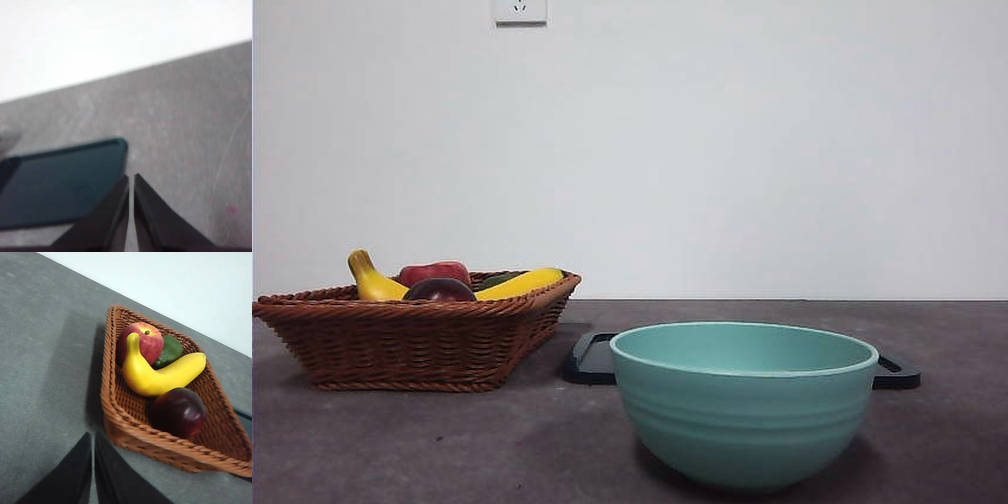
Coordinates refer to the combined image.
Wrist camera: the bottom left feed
From the fingertips, the distance to the banana seen at (153, 375) comes to 217 mm.
The wicker basket seen at (117, 408) is located 109 mm from the end effector's fingertips.
Looking down the gripper's axis, the fingertips are behind the plum seen at (178, 411) by 148 mm.
The left/right gap between the gripper fingers and the plum seen at (178, 411) measures 98 mm to the right.
